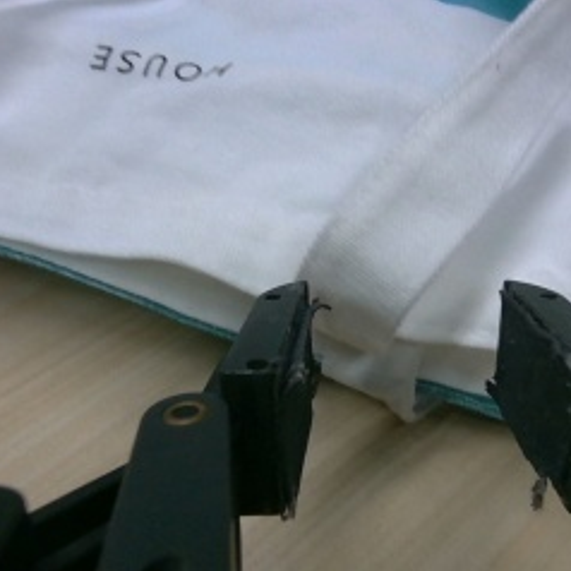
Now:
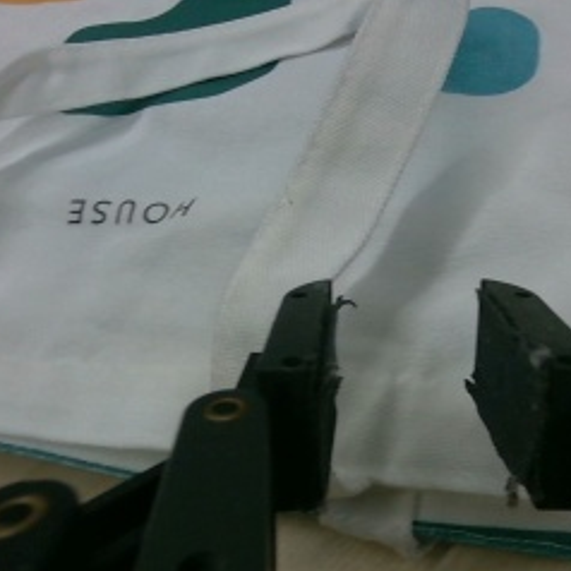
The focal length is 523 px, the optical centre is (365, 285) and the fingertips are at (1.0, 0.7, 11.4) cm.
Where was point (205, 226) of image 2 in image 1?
[239, 89]
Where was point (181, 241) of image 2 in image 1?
[212, 99]
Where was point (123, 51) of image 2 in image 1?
out of view
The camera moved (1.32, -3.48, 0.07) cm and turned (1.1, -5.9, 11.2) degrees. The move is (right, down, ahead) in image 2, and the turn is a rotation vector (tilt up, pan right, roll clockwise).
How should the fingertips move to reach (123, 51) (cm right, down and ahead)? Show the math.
Same point in image 1: out of view, so can't triangulate
Estimated depth ≈ 26.5 cm
Right of the camera ≈ -12.4 cm
Down from the camera ≈ -12.0 cm
From the fingertips = (right, down, depth) − fingertips = (-12.4, -12.0, 26.5) − (1.0, 0.7, 11.4) = (-13.4, -12.7, 15.1) cm
Is that point where the fingertips would close? no
